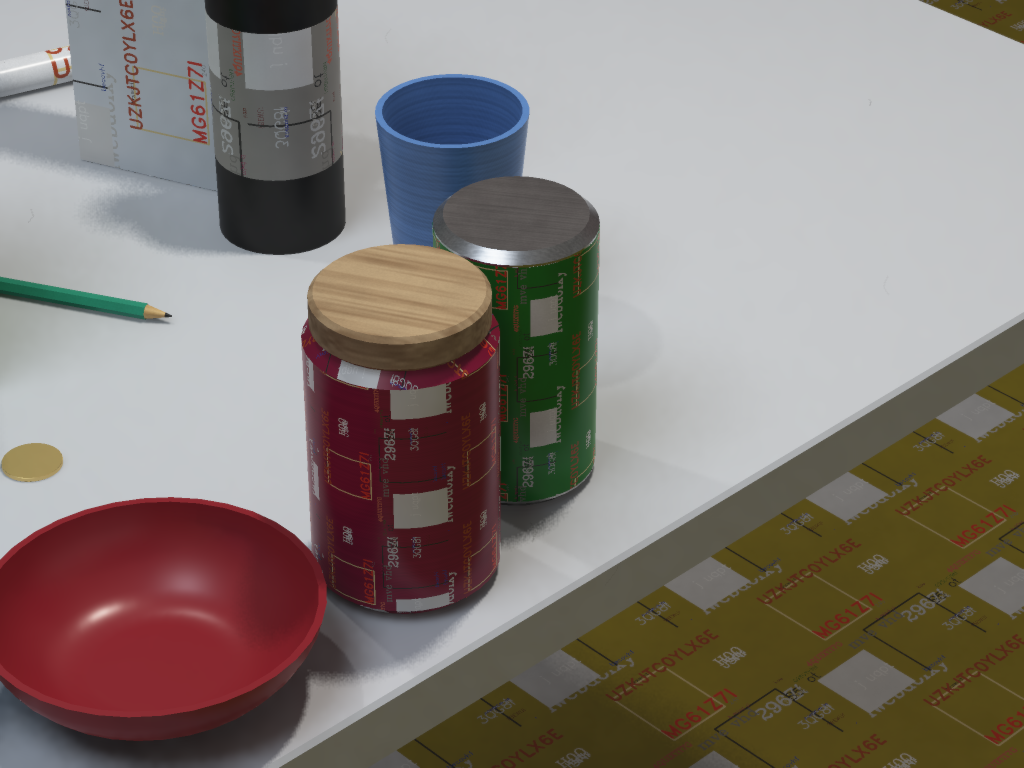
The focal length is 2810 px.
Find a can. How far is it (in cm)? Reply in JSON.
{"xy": [536, 323], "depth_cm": 109.7}
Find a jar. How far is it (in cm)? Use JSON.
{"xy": [403, 427], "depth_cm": 103.6}
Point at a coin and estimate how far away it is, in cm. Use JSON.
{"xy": [32, 462], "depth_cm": 117.2}
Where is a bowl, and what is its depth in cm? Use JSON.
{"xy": [156, 616], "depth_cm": 108.5}
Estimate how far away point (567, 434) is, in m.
1.14
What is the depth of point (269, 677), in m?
1.00
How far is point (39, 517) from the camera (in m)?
1.14
